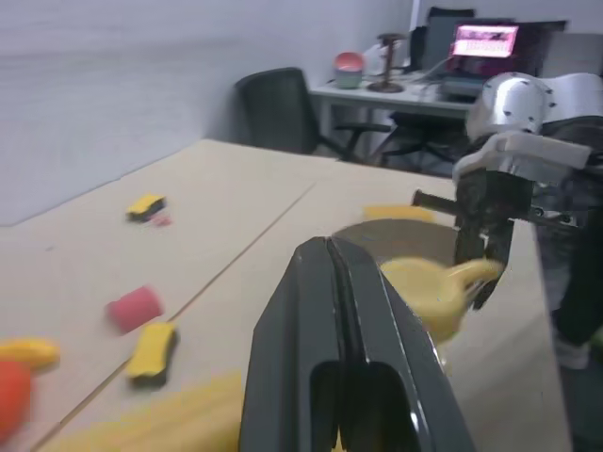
Question: Estimate how far from the lens the spot at pixel (327, 304) is. (Unit: mm)
Answer: 67 millimeters

Question: is the camera less than 630 millimeters away from the spot at pixel (88, 396)
Answer: yep

Question: For this image, is the spot at pixel (144, 326) less than 200 millimeters away from the camera?
Answer: nope

